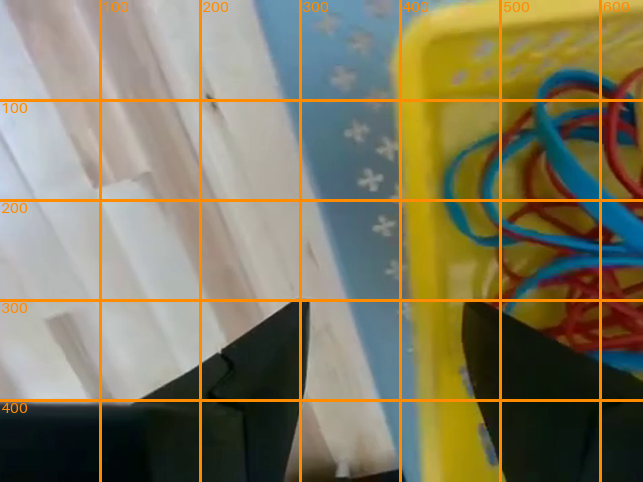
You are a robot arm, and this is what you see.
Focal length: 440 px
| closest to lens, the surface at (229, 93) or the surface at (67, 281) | the surface at (229, 93) |
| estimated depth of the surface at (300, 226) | 31 centimetres |
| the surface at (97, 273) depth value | 33 centimetres |
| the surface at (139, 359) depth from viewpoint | 35 centimetres |
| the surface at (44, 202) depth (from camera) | 32 centimetres |
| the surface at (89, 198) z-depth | 31 centimetres |
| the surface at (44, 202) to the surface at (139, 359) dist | 14 centimetres |
